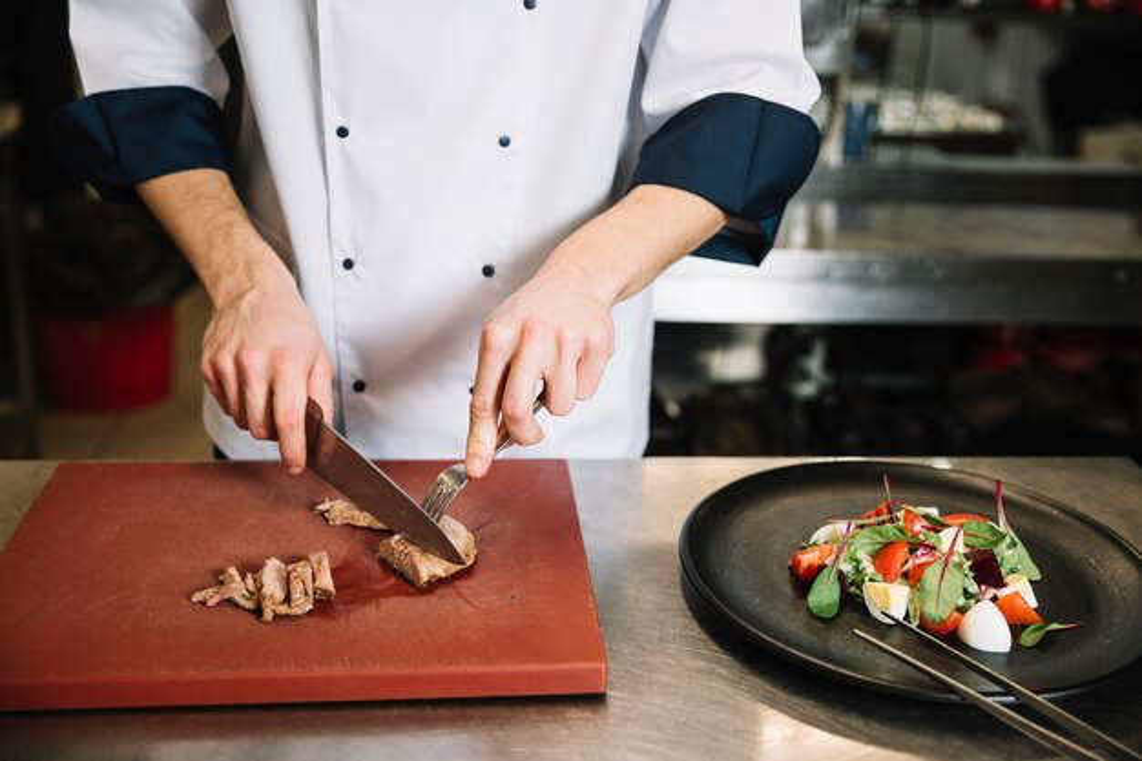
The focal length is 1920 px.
What's the distance to the salad from the camera position?
1.31 m
Jaw opening for the knife?
0.03 m
The piece of meat on fork located at x=402, y=546: how wide?
0.05 m
I need the length of the piece of meat on fork located at x=402, y=546.
0.12 m
What is the longest dimension of the salad?
0.20 m
